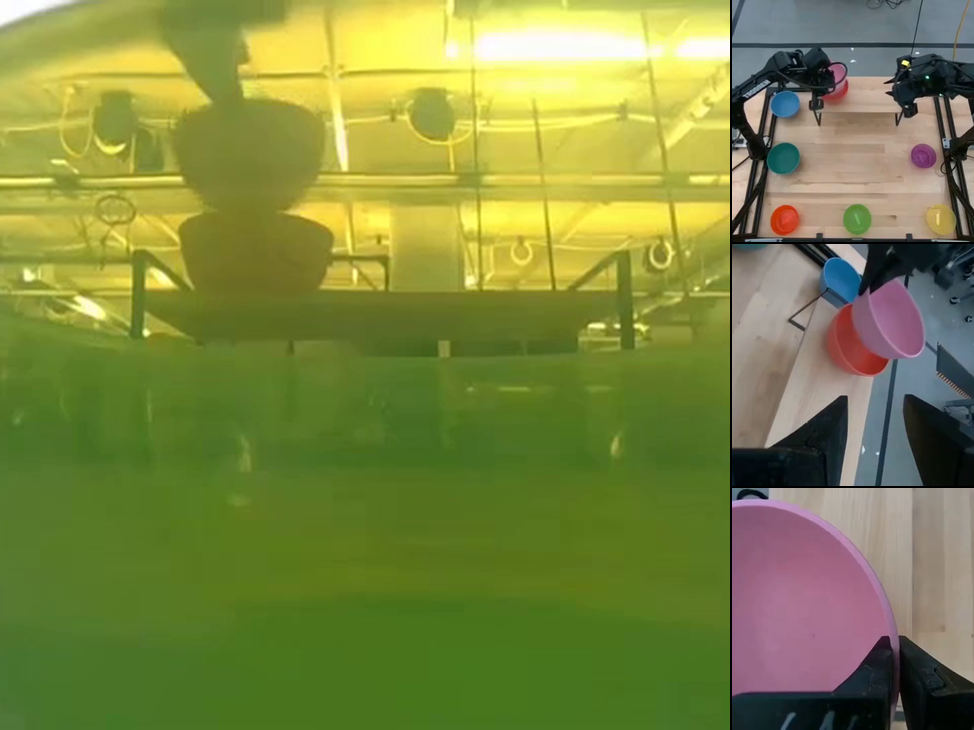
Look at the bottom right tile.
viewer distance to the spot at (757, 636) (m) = 0.162
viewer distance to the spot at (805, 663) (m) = 0.157
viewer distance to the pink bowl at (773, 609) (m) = 0.157
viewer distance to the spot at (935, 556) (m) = 0.381
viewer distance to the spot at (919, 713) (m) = 0.068
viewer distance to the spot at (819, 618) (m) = 0.149
